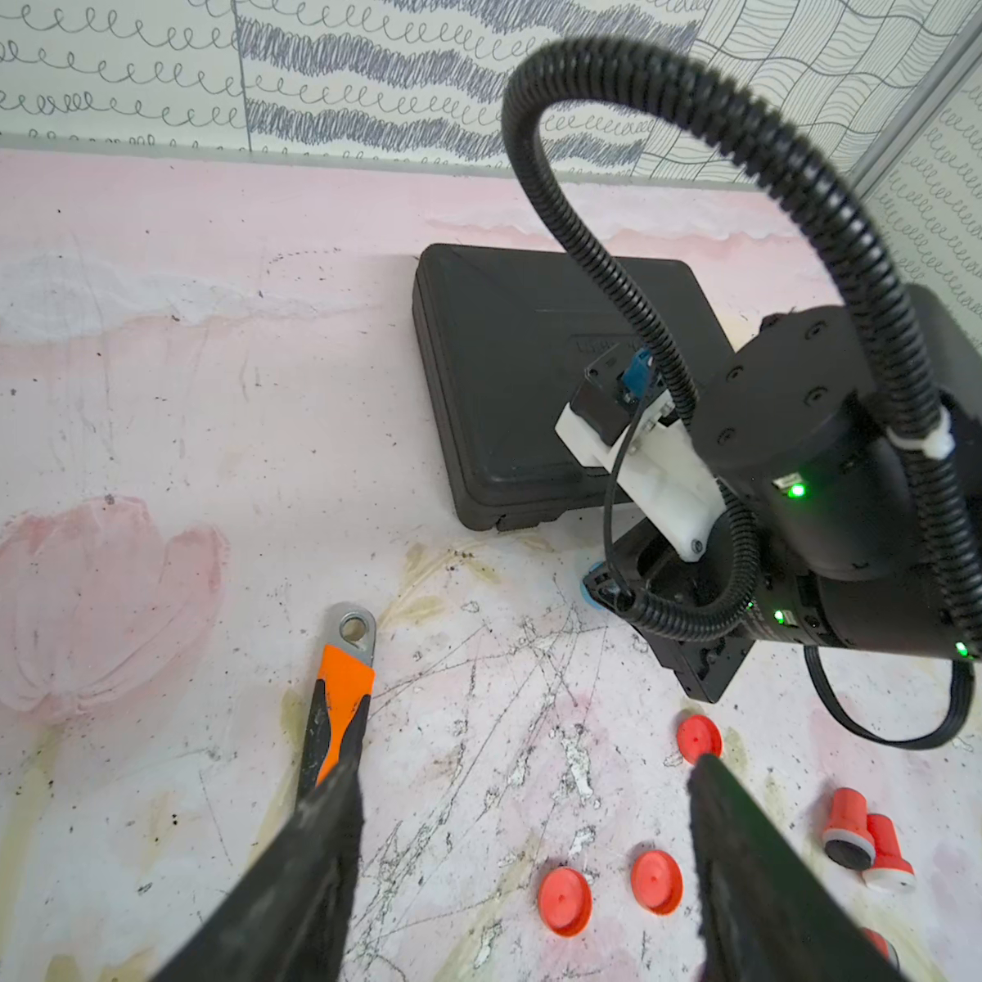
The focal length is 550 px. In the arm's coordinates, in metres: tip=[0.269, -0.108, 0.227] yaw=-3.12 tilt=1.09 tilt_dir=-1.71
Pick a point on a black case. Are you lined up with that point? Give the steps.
Black case: at (513, 318)
Spot straight below the gripper: (403, 846)
Error right in the picture ≈ 0.032 m
Error up in the picture ≈ 0.275 m
Picture right, in the arm's axes = (cos(yaw), sin(yaw)) = (cos(-3.12), sin(-3.12)) = (-1.000, -0.022)
Picture up, in the arm's axes = (-sin(yaw), cos(yaw)) = (0.022, -1.000)
Move = error right * picture right + error up * picture up = 0.032 * (-1.000, -0.022) + 0.275 * (0.022, -1.000) = (-0.026, -0.276) m
New position = tip + move = (0.269, -0.108) + (-0.026, -0.276) = (0.243, -0.384) m
Length of the move = sqrt((-0.026)^2 + (-0.276)^2) = 0.277 m
Lined up (within 0.02 m)? 0.277 >= 0.02, so no
